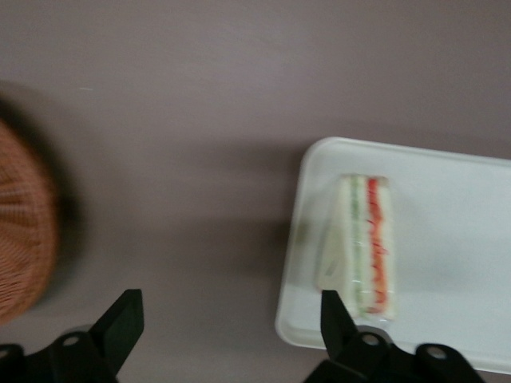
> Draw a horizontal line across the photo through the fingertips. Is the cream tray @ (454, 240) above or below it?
Above
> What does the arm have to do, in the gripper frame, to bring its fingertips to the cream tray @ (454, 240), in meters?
right 0.239, then down 0.030, then forward 0.185
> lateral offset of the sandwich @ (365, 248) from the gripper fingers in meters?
right 0.115
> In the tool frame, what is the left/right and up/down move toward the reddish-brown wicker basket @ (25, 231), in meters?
left 0.261, then down 0.023
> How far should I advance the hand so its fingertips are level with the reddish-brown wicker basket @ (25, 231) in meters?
0.199
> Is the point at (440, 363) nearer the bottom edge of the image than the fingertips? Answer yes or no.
Yes
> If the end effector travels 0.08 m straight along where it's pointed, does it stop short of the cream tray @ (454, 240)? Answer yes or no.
Yes
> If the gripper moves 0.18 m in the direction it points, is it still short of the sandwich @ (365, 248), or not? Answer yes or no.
No
